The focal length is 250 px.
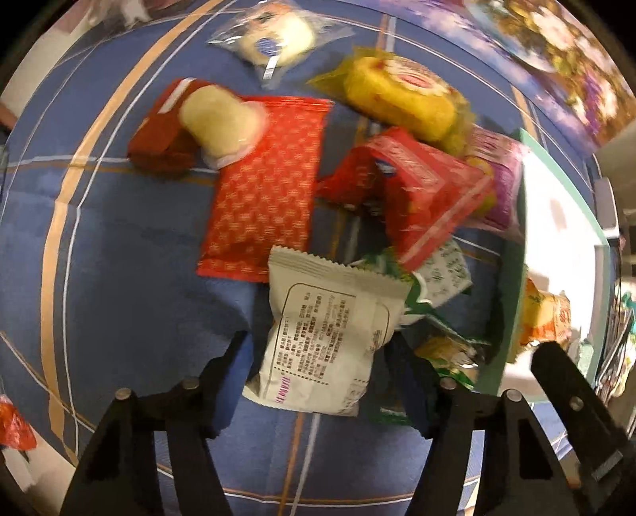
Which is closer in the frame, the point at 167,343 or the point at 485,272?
the point at 167,343

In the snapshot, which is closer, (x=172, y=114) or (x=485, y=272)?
(x=172, y=114)

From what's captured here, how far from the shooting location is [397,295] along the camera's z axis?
0.105 metres

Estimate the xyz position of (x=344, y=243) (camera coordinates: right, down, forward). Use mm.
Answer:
(15, -17, 136)

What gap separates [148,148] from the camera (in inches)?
4.03

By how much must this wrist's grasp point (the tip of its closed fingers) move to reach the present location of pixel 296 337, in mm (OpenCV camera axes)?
(-9, -6, -27)

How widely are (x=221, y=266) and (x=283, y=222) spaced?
0.040 m

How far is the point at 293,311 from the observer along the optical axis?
0.341 feet

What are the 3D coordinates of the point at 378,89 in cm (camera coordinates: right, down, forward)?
(3.7, -10.9, 11.2)

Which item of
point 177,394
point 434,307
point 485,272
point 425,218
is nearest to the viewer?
point 177,394

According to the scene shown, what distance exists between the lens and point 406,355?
9.2 centimetres

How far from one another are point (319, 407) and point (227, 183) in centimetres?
12.7

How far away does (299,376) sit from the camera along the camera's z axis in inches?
4.12

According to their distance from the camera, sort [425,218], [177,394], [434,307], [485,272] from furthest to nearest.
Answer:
1. [485,272]
2. [434,307]
3. [425,218]
4. [177,394]

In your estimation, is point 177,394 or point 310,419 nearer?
point 177,394

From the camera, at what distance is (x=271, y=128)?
0.123 meters

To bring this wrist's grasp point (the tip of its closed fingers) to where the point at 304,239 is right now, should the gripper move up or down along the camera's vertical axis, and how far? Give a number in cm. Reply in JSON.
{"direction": "up", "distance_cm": 5.2}

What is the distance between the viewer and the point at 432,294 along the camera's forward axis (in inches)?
4.52

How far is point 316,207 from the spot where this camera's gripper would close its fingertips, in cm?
7.2

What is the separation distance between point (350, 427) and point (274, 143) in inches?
6.96

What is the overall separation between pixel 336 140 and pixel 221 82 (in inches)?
4.10

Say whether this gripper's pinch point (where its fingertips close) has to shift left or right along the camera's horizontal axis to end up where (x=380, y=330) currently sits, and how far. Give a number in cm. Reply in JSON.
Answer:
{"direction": "right", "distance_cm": 2.8}

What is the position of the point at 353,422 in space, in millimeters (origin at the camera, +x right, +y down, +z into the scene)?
(22, 94, 130)

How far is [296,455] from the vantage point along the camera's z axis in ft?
0.407

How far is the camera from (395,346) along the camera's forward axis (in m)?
0.100

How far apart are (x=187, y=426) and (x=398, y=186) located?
0.372 ft

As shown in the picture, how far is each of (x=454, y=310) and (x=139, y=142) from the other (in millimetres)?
227
